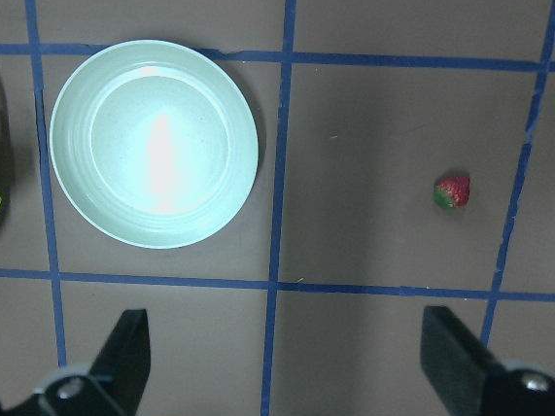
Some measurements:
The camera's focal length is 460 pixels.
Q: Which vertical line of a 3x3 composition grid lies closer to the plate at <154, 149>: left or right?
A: Left.
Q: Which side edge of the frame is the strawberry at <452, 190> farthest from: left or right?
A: Left.
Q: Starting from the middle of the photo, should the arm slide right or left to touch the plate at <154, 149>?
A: Left.
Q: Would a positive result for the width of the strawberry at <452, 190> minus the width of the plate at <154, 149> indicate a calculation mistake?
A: Yes.
